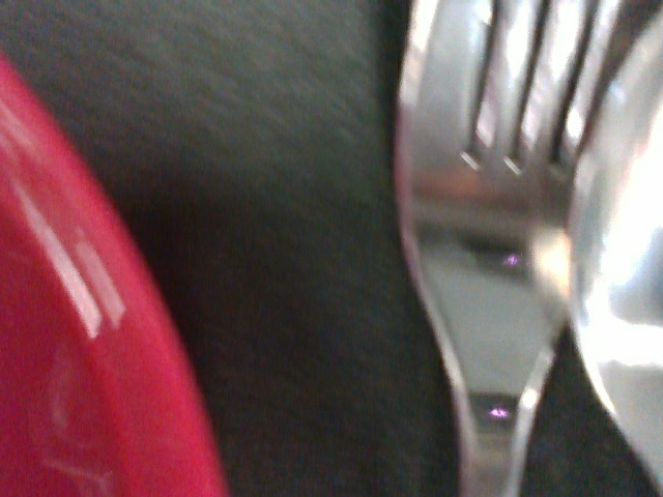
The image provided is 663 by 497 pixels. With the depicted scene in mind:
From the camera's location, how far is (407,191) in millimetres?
81

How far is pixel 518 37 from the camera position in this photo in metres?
0.079

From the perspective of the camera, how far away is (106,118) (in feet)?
0.270

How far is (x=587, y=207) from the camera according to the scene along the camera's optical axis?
80 millimetres

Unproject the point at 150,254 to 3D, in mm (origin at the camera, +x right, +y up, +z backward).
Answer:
(-24, -1, -83)

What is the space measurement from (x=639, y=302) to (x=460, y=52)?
39mm

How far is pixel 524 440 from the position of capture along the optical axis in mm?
81

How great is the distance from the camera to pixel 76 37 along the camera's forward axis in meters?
0.082

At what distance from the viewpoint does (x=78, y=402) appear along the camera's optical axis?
3.17 inches

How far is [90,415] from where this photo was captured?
81 millimetres

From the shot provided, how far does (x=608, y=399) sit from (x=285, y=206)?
1.91 inches

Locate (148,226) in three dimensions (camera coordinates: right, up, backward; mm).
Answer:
(-24, 3, -82)

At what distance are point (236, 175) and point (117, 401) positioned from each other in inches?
1.26

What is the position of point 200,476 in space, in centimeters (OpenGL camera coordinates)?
(-1.3, -2.2, -6.2)

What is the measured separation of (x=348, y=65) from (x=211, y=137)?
20mm

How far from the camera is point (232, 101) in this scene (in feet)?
0.268

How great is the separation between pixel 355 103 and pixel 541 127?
2.4cm
